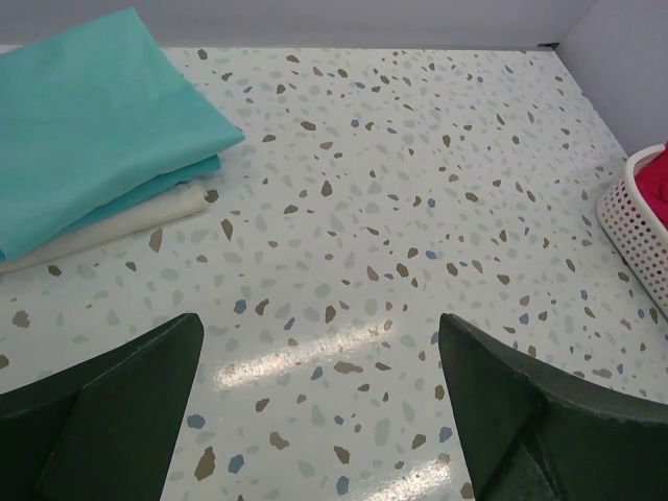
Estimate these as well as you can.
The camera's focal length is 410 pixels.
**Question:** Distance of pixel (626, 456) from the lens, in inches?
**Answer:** I'd say 2.1 inches.

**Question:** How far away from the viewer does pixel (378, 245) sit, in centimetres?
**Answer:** 50.1 centimetres or so.

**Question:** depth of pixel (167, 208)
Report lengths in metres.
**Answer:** Depth: 0.417 metres.

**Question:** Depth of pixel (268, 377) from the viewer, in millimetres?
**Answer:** Approximately 396 millimetres.

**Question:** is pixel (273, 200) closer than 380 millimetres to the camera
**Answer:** no

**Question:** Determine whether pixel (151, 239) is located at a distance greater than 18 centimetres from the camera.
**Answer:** yes

